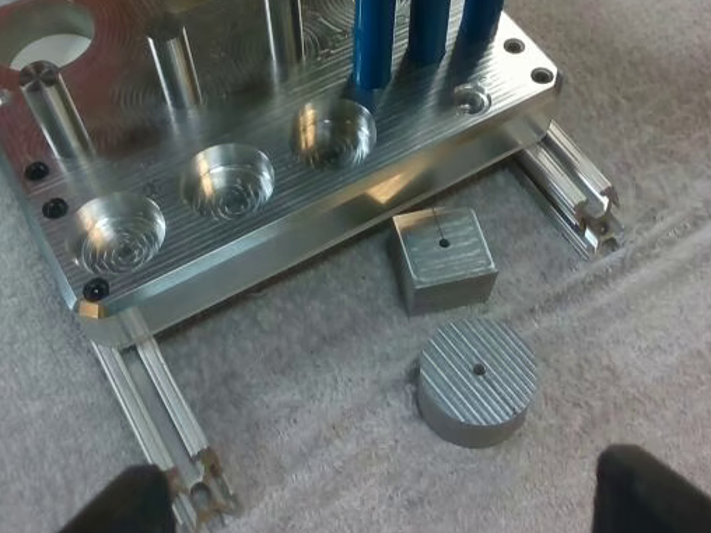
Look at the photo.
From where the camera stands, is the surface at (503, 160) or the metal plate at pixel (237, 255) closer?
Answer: The metal plate at pixel (237, 255)
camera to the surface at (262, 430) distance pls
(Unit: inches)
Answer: 14.7 in
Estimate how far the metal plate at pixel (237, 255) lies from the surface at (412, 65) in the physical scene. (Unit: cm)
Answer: 12.7 cm
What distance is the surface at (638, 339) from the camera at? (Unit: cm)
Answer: 39.5 cm
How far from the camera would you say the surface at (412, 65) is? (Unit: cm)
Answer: 40.4 cm
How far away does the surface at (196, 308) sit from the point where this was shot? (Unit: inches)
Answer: 14.7 in
